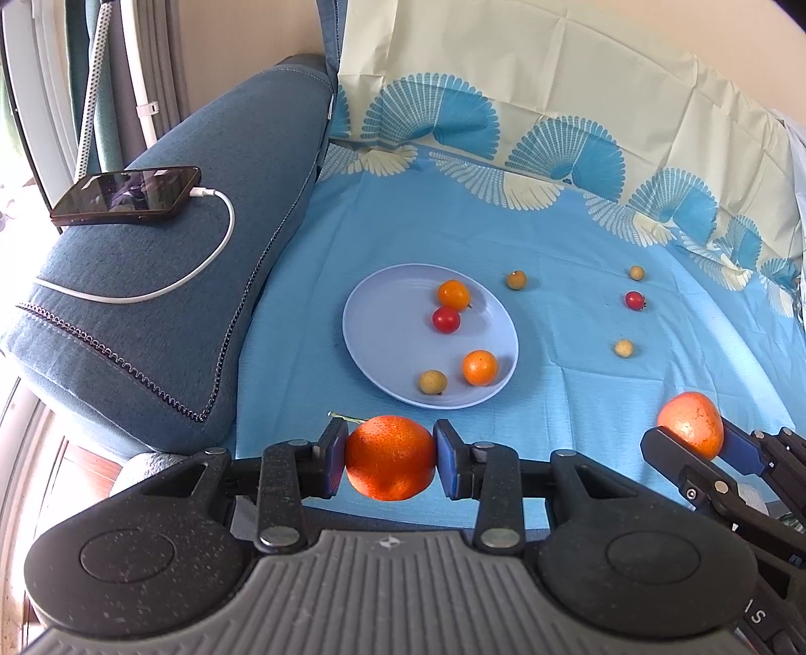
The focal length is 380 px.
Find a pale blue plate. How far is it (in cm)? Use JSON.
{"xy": [393, 342], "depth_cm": 40.0}
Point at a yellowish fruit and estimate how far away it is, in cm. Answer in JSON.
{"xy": [432, 381], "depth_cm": 36.2}
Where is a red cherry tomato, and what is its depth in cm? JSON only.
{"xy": [446, 319], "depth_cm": 40.6}
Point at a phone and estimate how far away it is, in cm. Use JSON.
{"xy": [146, 194], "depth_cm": 25.9}
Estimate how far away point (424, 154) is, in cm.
63.5
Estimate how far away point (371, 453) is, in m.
0.122
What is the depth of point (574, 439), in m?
0.359
